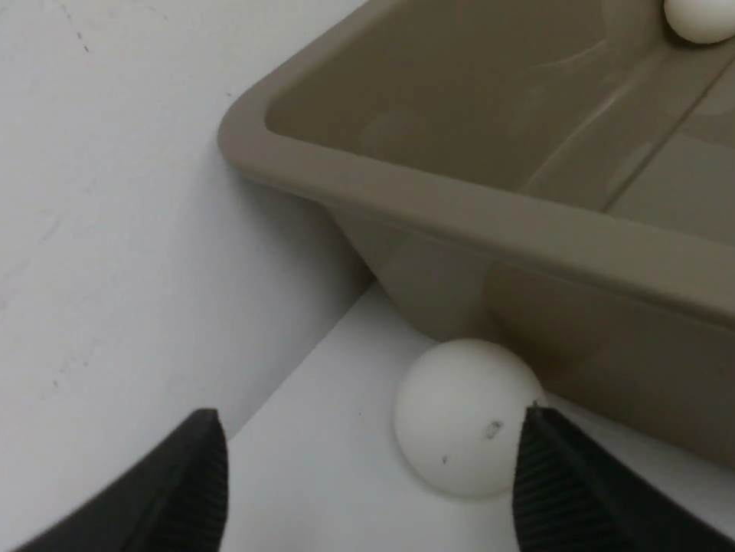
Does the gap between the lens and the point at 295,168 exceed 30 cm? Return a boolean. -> False
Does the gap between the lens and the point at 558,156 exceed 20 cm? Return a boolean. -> True
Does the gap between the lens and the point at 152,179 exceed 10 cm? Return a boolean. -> True
